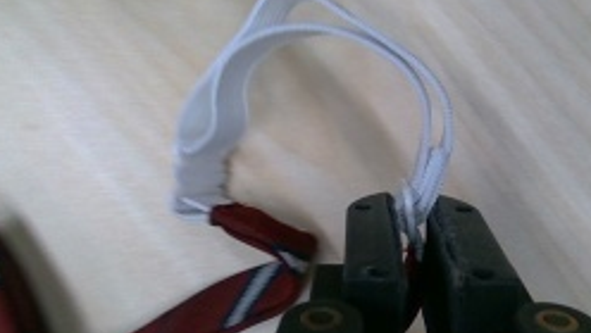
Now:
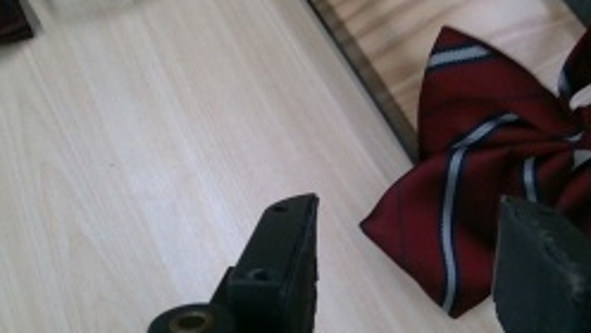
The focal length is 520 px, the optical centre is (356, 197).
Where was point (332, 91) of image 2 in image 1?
out of view
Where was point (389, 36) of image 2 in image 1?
out of view
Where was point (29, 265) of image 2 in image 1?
out of view
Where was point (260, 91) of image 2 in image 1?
out of view
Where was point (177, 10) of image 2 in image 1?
out of view
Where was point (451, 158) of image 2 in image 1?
out of view
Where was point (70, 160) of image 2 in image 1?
out of view
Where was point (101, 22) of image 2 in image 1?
out of view
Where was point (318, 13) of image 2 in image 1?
out of view
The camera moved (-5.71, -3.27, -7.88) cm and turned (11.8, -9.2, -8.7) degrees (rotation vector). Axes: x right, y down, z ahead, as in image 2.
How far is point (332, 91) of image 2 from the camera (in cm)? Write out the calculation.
In image 1: out of view, so can't triangulate
Estimated depth ≈ 24.9 cm
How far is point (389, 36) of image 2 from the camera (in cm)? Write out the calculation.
In image 1: out of view, so can't triangulate
Estimated depth ≈ 24.0 cm
